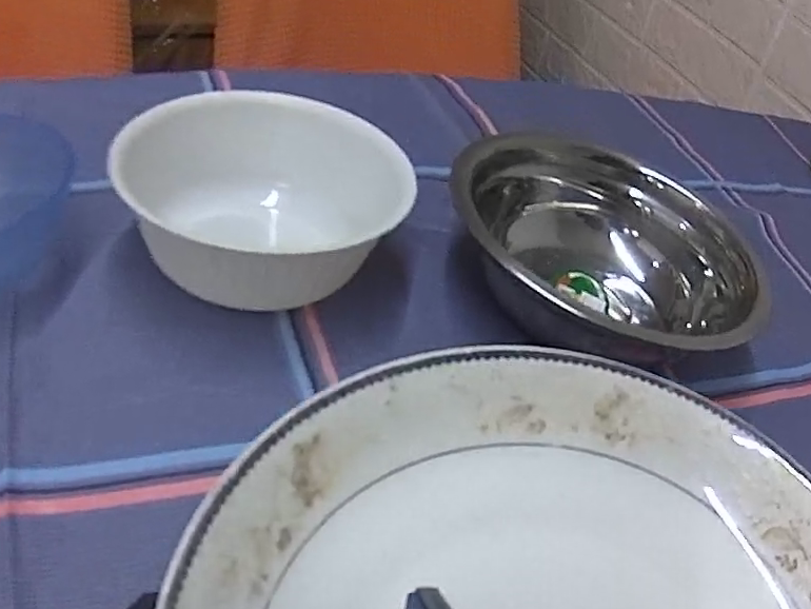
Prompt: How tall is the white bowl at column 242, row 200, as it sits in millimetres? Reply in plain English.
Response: I'd say 45 millimeters.

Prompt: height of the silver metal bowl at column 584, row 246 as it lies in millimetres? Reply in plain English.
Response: I'd say 43 millimeters.

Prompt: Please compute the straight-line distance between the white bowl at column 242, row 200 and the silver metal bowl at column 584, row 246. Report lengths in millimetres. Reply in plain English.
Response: I get 152 millimeters.

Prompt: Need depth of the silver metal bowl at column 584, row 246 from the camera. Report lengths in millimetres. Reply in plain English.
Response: Close to 332 millimeters.

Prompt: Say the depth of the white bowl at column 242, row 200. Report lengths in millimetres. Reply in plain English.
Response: Depth: 325 millimeters.

